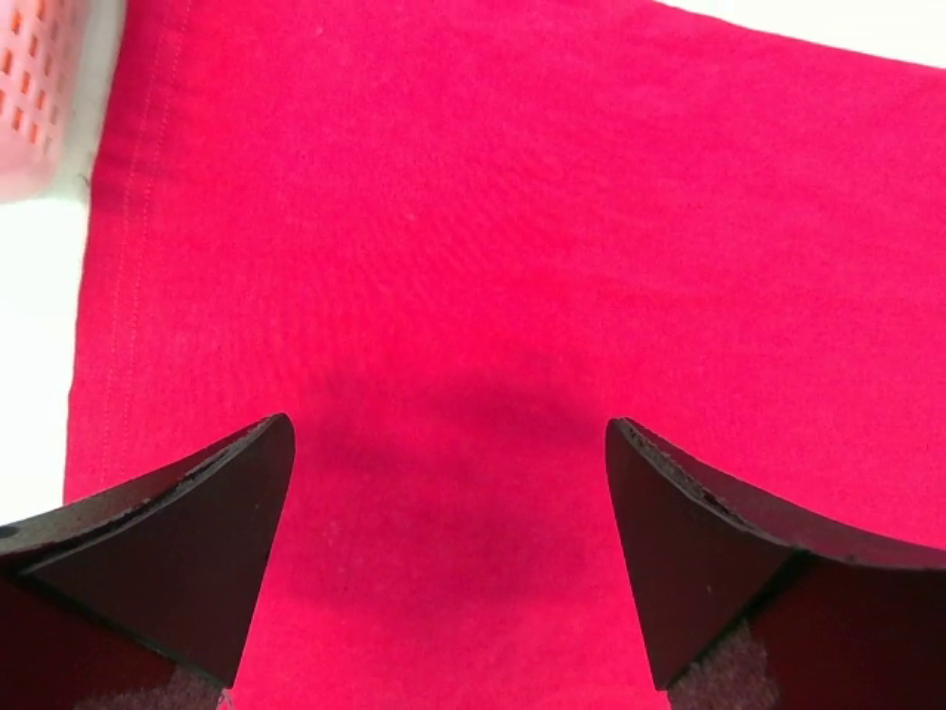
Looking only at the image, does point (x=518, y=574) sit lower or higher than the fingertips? lower
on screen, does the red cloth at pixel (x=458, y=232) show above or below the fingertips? above
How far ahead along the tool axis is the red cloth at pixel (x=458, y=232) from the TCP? around 0.10 m
